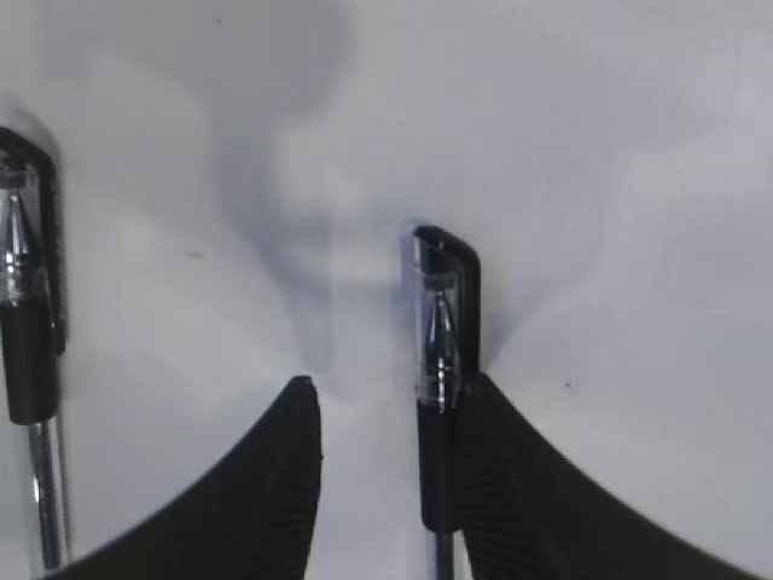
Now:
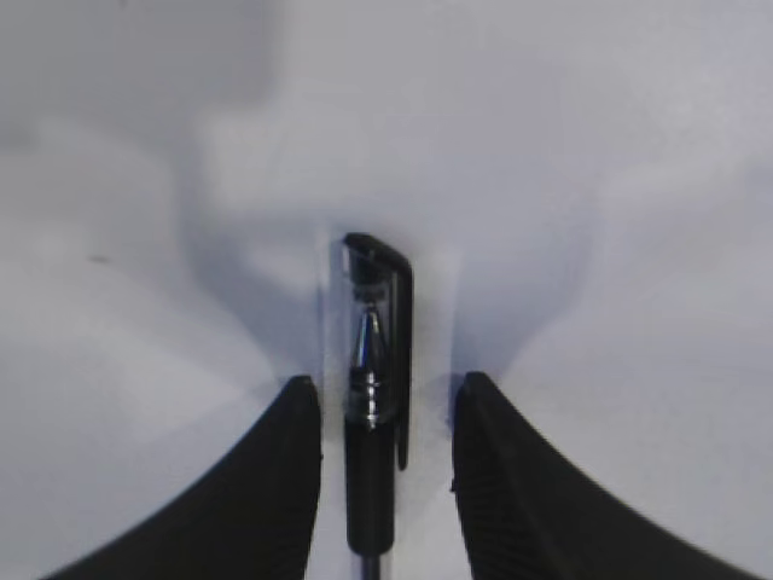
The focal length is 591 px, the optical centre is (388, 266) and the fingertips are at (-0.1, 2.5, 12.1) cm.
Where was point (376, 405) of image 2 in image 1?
[445, 389]
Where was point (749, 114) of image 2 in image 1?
out of view
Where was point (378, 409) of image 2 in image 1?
[446, 392]
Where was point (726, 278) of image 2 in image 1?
out of view
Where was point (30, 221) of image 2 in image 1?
[128, 219]
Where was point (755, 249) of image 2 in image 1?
out of view
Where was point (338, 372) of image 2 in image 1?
[410, 358]
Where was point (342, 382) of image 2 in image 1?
[414, 367]
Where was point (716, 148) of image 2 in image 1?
out of view
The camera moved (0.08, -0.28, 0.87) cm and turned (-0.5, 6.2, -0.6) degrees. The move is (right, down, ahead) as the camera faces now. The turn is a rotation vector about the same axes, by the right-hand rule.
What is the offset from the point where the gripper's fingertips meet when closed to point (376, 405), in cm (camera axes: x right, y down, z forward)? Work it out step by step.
Same point in image 1: (445, 389)
Lens distortion: small
Without the rotation = (445, 389) rotated by (0.5, -6.2, 0.6) degrees = (380, 383)
Parallax in y = 383 - 405 = -22 px
Pixels from centre = 383 - 266 = 117 px
Depth = (focal length · move down - pixels from centre · move ahead) / parallax = (591 · (-0.28) - 117 · 0.87) / (-22) = (-165.48 - 101.79) / (-22) = -267.27 / (-22) = 12.1 cm
Right of the camera = (x - centre x) · depth / focal length = (376 - 388) · 12.1 / 591 = -0.2 cm
Down from the camera = (y - centre y) · depth / focal length = (405 - 266) · 12.1 / 591 = 2.8 cm
Offset = (right, down, depth) - fingertips = (-0.2, 2.8, 12.1) - (-0.1, 2.5, 12.1) = (-0.1, 0.3, 0.0) cm
Is that point where the fingertips would close? yes
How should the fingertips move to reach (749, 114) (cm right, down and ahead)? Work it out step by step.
Same point in image 1: out of view, so can't triangulate
Depth by eye ≈ 10.2 cm
Right of the camera = (x - centre x) · depth / focal length = (749 - 388) · 10.2 / 591 = 6.2 cm
Down from the camera = (y - centre y) · depth / focal length = (114 - 266) · 10.2 / 591 = -2.6 cm
Offset = (right, down, depth) - fingertips = (6.2, -2.6, 10.2) - (-0.1, 2.5, 12.1) = (6.3, -5.1, -1.9) cm
Is that point where the fingertips would close? no
